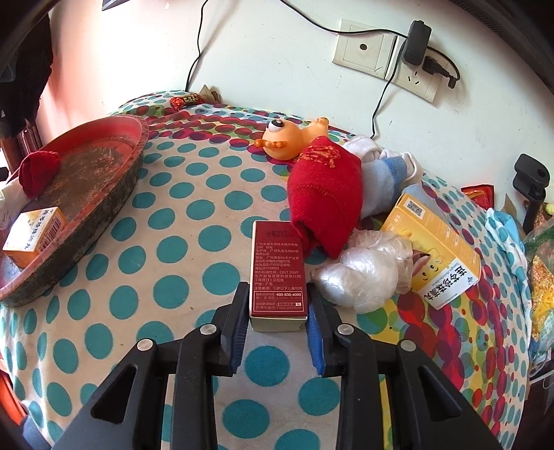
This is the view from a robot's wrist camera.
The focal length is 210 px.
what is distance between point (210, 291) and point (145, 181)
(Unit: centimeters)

Around 14.0 centimeters, point to point.

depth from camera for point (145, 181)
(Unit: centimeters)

Estimated at 18.3 centimeters.

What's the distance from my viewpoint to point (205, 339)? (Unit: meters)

Around 0.069 meters.

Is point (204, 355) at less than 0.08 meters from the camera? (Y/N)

Y

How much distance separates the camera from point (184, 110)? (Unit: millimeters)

About 317 millimeters.

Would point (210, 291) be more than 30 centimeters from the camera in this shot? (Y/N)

N

